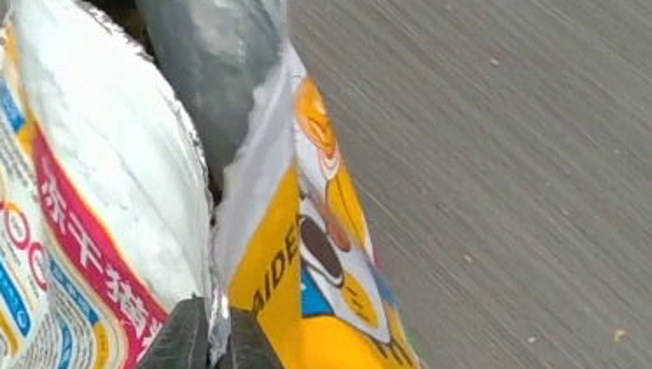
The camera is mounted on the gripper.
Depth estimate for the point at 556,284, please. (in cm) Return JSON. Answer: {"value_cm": 47.3}
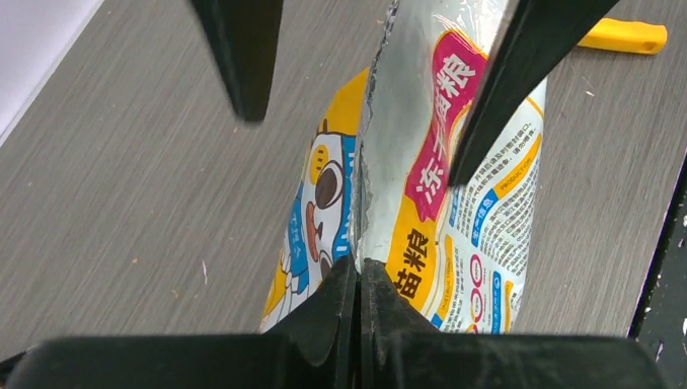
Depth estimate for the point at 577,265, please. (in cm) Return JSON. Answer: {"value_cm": 37.3}
